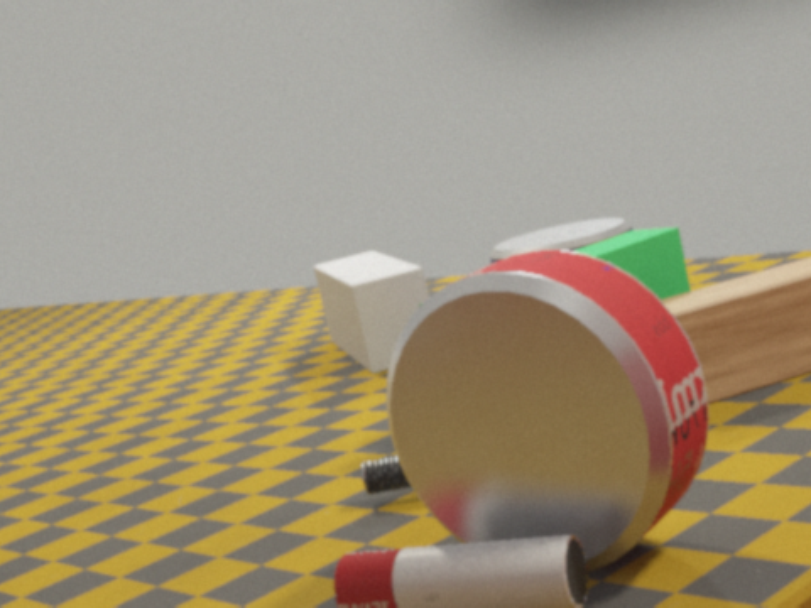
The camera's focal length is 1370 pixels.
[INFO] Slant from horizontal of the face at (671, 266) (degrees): 90
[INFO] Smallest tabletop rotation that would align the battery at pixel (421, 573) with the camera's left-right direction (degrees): 23
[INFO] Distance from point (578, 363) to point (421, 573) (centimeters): 7
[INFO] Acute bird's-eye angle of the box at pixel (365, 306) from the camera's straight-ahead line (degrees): 11
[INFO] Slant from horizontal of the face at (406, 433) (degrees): 90
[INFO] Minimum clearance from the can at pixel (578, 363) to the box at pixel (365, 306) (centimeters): 29
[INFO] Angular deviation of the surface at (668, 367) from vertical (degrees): 13
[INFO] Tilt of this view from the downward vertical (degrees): 81
